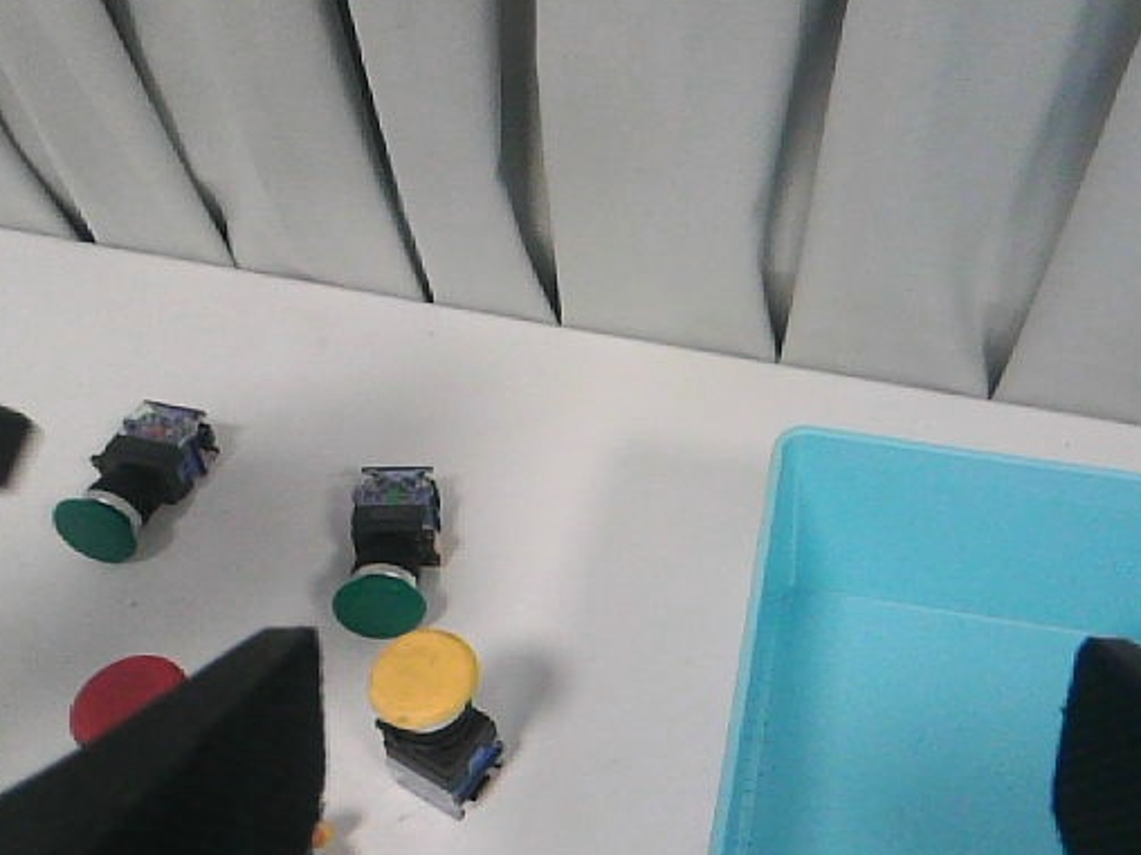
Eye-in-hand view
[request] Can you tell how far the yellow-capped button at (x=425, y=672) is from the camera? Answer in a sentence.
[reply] The depth of the yellow-capped button at (x=425, y=672) is 0.39 meters.
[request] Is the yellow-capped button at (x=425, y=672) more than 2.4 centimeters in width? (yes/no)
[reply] Yes.
